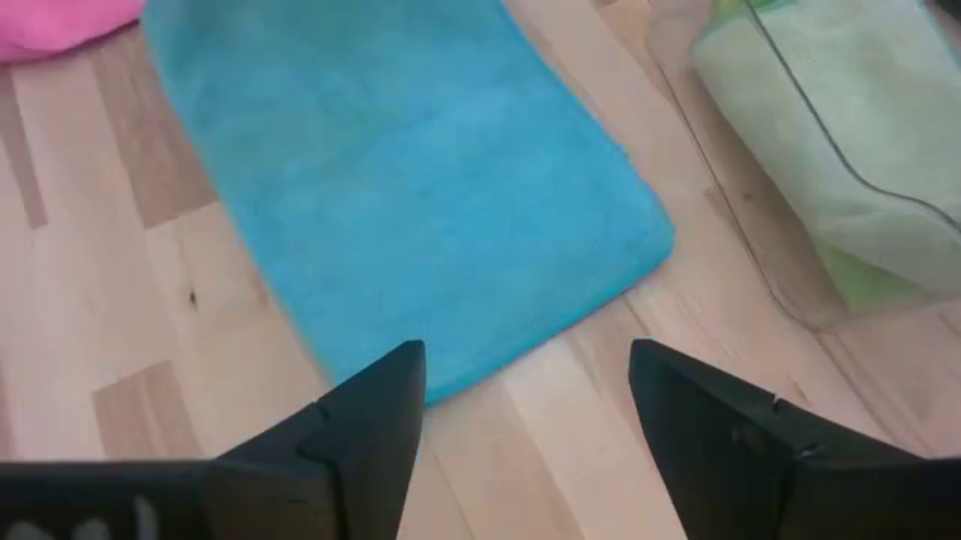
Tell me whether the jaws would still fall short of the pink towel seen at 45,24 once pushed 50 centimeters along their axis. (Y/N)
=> N.
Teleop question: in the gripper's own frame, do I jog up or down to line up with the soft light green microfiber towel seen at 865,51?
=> Up.
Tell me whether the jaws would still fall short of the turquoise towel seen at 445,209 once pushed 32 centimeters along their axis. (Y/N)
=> N.
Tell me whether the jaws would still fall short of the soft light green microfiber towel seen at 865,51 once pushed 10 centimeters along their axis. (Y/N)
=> Y.
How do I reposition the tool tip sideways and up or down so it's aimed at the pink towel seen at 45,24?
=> Left 28.0 centimeters and up 9.3 centimeters.
